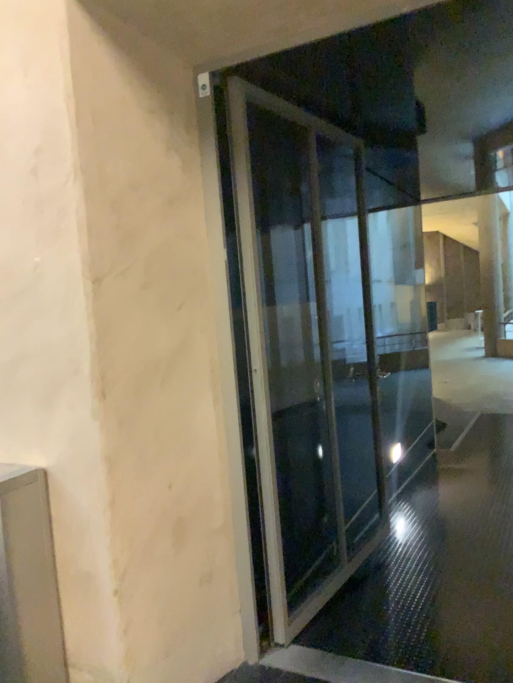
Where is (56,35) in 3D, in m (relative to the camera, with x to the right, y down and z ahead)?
(-0.68, -1.02, 1.94)

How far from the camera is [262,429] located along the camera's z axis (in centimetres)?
246

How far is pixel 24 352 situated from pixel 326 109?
2.14 m

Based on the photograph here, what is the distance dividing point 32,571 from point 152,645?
0.52 m

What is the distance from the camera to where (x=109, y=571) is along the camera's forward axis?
200 cm

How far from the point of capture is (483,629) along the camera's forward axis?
264 cm

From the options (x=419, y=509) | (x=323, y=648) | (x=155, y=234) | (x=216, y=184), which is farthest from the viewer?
(x=419, y=509)

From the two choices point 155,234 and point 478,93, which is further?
point 478,93

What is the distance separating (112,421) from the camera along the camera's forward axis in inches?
79.7

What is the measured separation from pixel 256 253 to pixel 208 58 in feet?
2.62

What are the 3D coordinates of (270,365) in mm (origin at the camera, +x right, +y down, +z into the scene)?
(65, 140, 2525)

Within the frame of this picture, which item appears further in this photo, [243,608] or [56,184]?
[243,608]

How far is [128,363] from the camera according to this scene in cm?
207

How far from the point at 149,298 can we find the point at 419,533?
2.36 meters

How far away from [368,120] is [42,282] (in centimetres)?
241

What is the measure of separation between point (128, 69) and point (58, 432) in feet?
4.46

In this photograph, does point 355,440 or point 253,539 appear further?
point 355,440

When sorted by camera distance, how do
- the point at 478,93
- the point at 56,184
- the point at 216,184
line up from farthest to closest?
the point at 478,93, the point at 216,184, the point at 56,184

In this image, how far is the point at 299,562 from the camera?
2844 millimetres

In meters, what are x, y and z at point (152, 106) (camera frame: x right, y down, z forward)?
(-0.40, -0.87, 2.18)

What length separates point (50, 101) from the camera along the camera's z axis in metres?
1.96

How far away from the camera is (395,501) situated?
146 inches

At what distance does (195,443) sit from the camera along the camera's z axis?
231 centimetres
